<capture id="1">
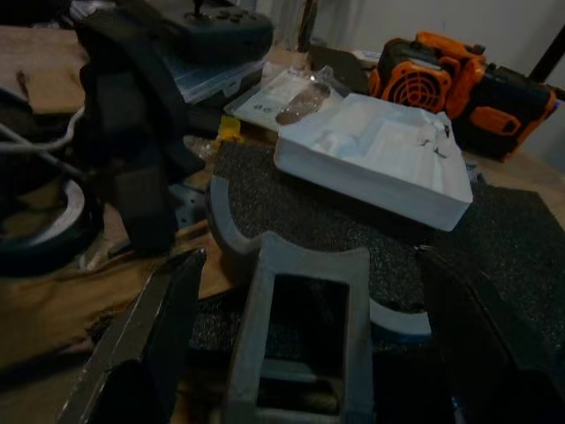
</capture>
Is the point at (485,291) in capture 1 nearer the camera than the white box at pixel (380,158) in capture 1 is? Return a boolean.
true
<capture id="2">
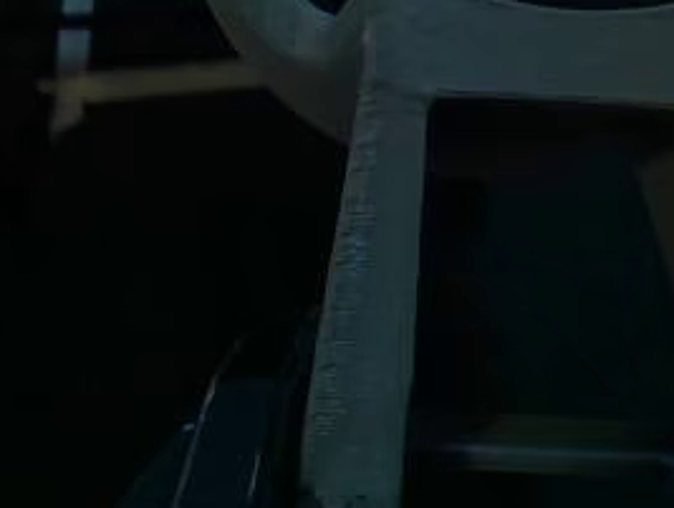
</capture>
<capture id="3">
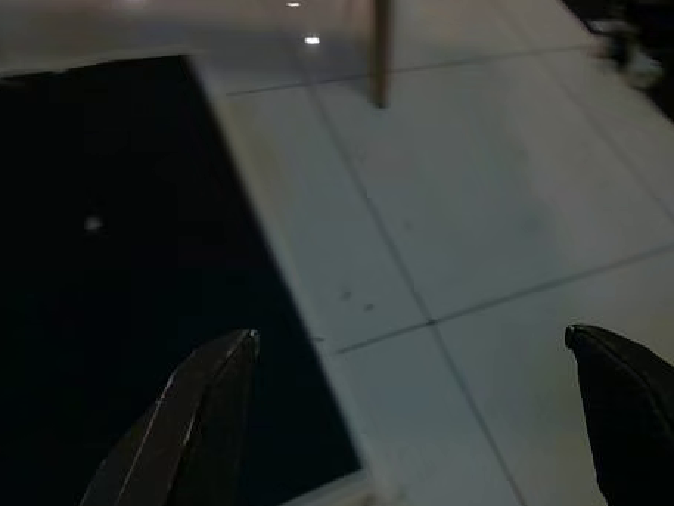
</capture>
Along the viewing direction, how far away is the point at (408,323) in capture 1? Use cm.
13.1 cm
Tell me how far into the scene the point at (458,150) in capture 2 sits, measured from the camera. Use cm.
8.5 cm
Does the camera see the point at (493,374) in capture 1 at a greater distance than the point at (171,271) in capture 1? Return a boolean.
false
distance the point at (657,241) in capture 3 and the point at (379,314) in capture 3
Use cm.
54.5 cm
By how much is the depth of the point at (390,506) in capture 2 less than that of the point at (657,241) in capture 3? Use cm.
98.0 cm
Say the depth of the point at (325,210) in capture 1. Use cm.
18.8 cm
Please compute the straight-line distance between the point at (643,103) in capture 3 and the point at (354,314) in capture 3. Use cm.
84.5 cm
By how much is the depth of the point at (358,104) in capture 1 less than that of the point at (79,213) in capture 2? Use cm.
63.1 cm
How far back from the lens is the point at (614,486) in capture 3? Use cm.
9.0 cm
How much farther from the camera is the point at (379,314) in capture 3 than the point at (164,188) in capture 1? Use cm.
73.6 cm
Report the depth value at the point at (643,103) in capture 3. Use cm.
127.1 cm
